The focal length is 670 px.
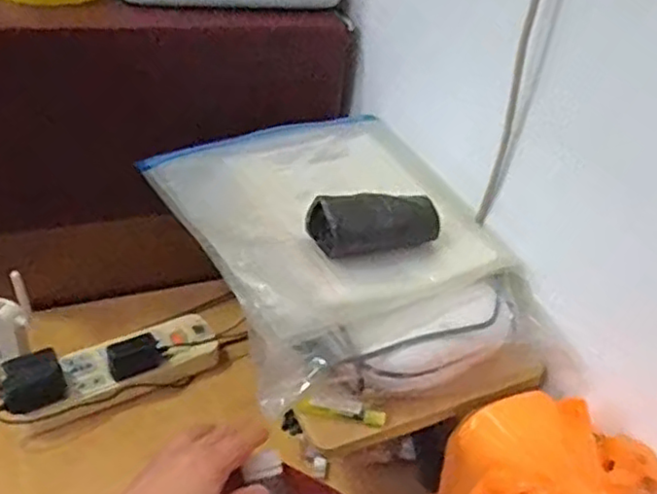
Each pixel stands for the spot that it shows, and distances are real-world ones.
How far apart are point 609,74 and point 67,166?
0.647m

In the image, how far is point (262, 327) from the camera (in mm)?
514

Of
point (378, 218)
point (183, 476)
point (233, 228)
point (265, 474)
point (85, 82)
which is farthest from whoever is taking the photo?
point (85, 82)

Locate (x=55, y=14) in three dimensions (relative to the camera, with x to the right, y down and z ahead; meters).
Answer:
(-0.321, -0.274, 0.789)

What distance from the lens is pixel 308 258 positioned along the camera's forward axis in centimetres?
56.4

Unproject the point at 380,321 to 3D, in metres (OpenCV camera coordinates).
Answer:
(0.042, 0.060, 0.545)

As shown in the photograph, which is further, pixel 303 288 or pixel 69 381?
pixel 69 381

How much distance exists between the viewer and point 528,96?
574mm

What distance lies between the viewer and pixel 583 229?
594 mm

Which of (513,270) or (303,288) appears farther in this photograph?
(513,270)

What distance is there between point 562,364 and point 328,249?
0.235 meters

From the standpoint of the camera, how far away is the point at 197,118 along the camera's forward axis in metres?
0.911

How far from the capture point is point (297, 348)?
0.505 m

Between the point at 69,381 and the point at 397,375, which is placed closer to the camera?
the point at 397,375

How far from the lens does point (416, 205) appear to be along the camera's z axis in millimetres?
589

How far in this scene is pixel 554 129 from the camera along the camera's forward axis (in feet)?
1.901

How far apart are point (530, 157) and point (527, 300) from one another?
0.128 m

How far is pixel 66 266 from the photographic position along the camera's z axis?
92.3cm

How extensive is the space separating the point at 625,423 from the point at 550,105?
28.1 cm

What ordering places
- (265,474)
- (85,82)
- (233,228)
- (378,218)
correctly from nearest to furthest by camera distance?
(265,474) → (378,218) → (233,228) → (85,82)

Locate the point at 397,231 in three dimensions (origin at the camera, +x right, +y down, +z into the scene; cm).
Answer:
(6.0, -1.3, 59.0)

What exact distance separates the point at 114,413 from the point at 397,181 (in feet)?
1.396

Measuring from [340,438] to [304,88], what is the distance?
0.548 meters
